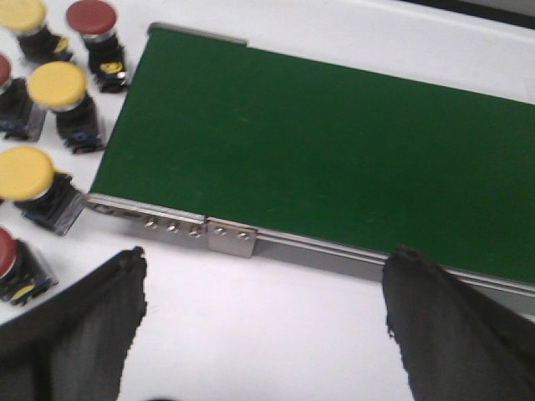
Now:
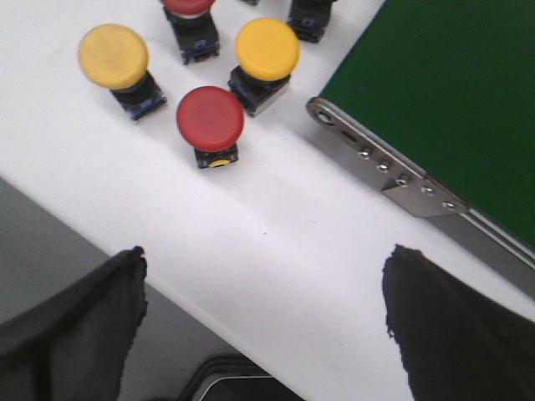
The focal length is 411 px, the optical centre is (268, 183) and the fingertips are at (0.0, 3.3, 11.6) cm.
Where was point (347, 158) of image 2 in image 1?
[164, 234]
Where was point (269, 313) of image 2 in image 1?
out of view
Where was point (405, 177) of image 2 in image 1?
[195, 228]
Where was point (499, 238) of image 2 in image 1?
[297, 243]
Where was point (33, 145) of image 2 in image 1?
out of view
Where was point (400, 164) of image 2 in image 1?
[179, 218]
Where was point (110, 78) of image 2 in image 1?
out of view
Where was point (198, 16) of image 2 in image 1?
out of view
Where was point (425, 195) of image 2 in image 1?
[222, 236]
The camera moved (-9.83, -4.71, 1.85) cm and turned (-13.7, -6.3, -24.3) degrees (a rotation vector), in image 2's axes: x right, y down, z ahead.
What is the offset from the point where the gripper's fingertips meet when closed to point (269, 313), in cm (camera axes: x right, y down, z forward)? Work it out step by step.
Match in image 1: out of view, so can't triangulate
Estimated depth ≈ 29.5 cm
Right of the camera = (x - centre x) * depth / focal length = (269 - 268) * 29.5 / 411 = 0.1 cm
Down from the camera = (y - centre y) * depth / focal length = (313 - 183) * 29.5 / 411 = 9.3 cm
From the fingertips = (right, down, depth) - fingertips = (0.1, 9.3, 29.5) - (0.0, 3.3, 11.6) = (0.1, 6.0, 17.9) cm
Between the fingers? no
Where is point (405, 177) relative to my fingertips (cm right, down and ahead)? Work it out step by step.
Match in image 1: (195, 228)
Lens distortion: small
Corrected for the turn = (195, 228) rotated by (13.7, 6.3, 24.3) degrees = (248, 108)
Parallax in x = 248 - 405 = -157 px
Pixels from centre = 248 - 268 = -20 px
Depth = (focal length * move right - pixels from centre * move ahead) / parallax = (411 * (-9.83) - (-20) * 1.85) / (-157) = (-4040.13 - (-37)) / (-157) = -4003.13 / (-157) = 25.5 cm
Right of the camera = (x - centre x) * depth / focal length = (405 - 268) * 25.5 / 411 = 8.5 cm
Down from the camera = (y - centre y) * depth / focal length = (177 - 183) * 25.5 / 411 = -0.4 cm
From the fingertips = (right, down, depth) - fingertips = (8.5, -0.4, 25.5) - (0.0, 3.3, 11.6) = (8.5, -3.7, 13.9) cm
Between the fingers? no
